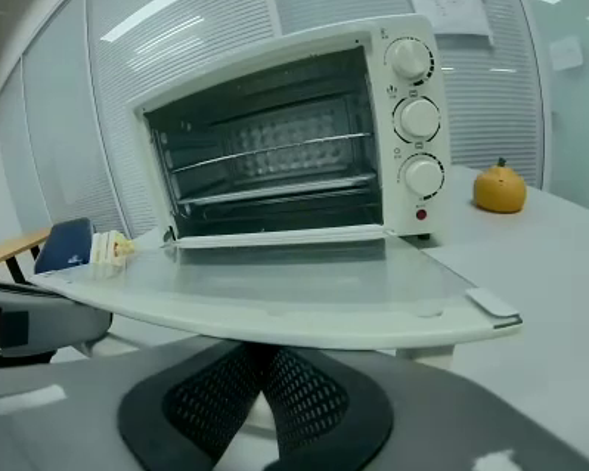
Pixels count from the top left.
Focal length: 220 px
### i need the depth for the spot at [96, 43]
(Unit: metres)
0.675

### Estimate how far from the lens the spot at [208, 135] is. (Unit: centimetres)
42.9

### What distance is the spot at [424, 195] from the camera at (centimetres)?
23.1

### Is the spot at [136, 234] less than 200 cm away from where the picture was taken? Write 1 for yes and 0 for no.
1

